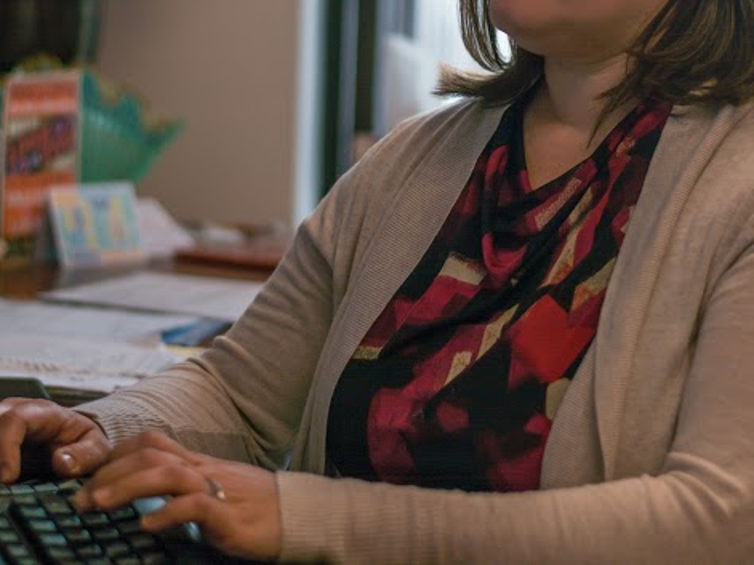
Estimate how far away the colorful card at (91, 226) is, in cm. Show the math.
Endpoints: (49, 226), (142, 226)
True size: about 13.2 cm
Apparent size = 142 - 49 = 93 px
Focal length: about 1570 px
Distance from the camera = focal length * true size / apparent size = 1570 * 13.2 / 93 = 222.8 cm
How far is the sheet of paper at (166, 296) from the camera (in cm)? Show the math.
Endpoints: (45, 292), (242, 313)
True size: about 25.0 cm
Apparent size = sqrt((242 - 45)^2 + (313 - 292)^2) = 198 px
Distance from the camera = focal length * true size / apparent size = 1570 * 25.0 / 198 = 198.2 cm
